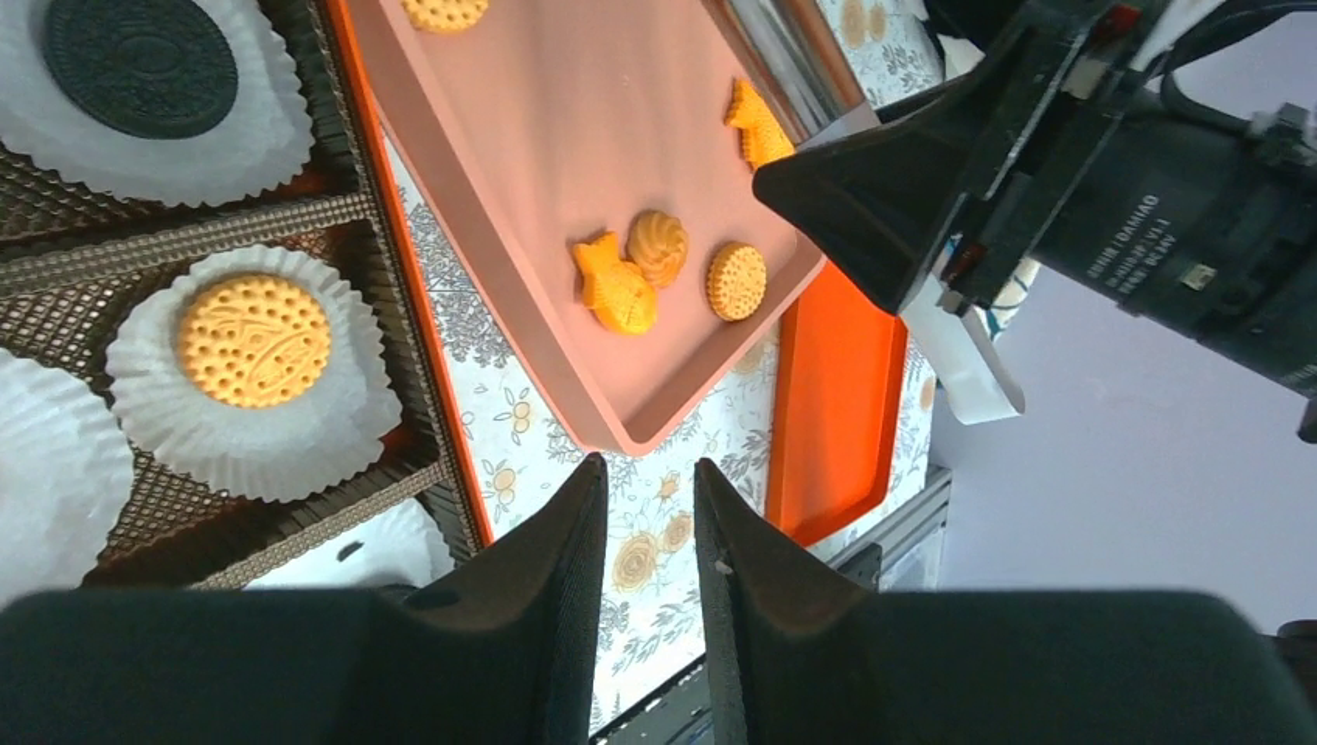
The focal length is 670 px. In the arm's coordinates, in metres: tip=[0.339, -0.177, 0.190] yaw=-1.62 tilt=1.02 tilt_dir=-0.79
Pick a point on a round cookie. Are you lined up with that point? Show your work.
Round cookie: at (253, 326)
Spot straight below the gripper: (337, 370)
Gap right in the picture ~ -0.029 m
Gap up in the picture ~ 0.021 m
Picture right, in the arm's axes = (cos(yaw), sin(yaw)) = (cos(-1.62), sin(-1.62)) = (-0.049, -0.999)
Picture up, in the arm's axes = (-sin(yaw), cos(yaw)) = (0.999, -0.049)
Move = gap right * picture right + gap up * picture up = -0.029 * (-0.049, -0.999) + 0.021 * (0.999, -0.049) = (0.022, 0.028) m
Goal = tip + move = (0.339, -0.177) + (0.022, 0.028) = (0.361, -0.149) m
Distance to move = sqrt(0.022**2 + 0.028**2) = 0.036 m
Lined up (within 0.02 m)? 0.036 >= 0.02, so no
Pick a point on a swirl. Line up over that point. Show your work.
Swirl: at (656, 241)
Spot straight below the gripper: (337, 370)
Gap right in the picture ~ 0.162 m
Gap up in the picture ~ 0.051 m
Picture right, in the arm's axes = (cos(yaw), sin(yaw)) = (cos(-1.62), sin(-1.62)) = (-0.049, -0.999)
Picture up, in the arm's axes = (-sin(yaw), cos(yaw)) = (0.999, -0.049)
Move = gap right * picture right + gap up * picture up = 0.162 * (-0.049, -0.999) + 0.051 * (0.999, -0.049) = (0.043, -0.164) m
Goal = tip + move = (0.339, -0.177) + (0.043, -0.164) = (0.382, -0.341) m
Distance to move = sqrt(0.043**2 + (-0.164)**2) = 0.170 m
Lined up before the move (within 0.02 m)? 0.170 >= 0.02, so no
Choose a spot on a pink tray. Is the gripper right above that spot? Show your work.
Pink tray: at (555, 107)
Spot straight below the gripper: (337, 370)
Gap right in the picture ~ 0.104 m
Gap up in the picture ~ 0.111 m
Picture right, in the arm's axes = (cos(yaw), sin(yaw)) = (cos(-1.62), sin(-1.62)) = (-0.049, -0.999)
Picture up, in the arm's axes = (-sin(yaw), cos(yaw)) = (0.999, -0.049)
Move = gap right * picture right + gap up * picture up = 0.104 * (-0.049, -0.999) + 0.111 * (0.999, -0.049) = (0.106, -0.109) m
Goal = tip + move = (0.339, -0.177) + (0.106, -0.109) = (0.445, -0.286) m
Distance to move = sqrt(0.106**2 + (-0.109)**2) = 0.152 m
Lined up (within 0.02 m)? 0.152 >= 0.02, so no
